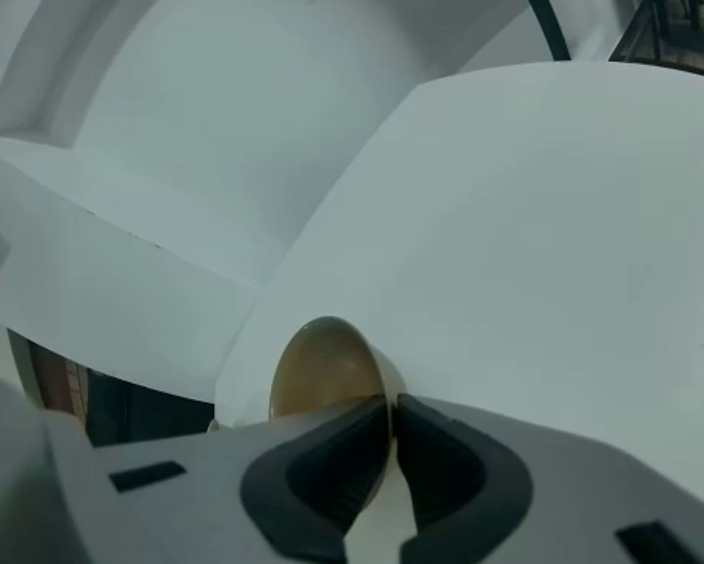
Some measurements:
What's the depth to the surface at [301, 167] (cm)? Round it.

48 centimetres

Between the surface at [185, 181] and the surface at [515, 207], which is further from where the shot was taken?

the surface at [185, 181]

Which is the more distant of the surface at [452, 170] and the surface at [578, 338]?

the surface at [452, 170]

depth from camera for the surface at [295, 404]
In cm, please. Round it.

16 centimetres

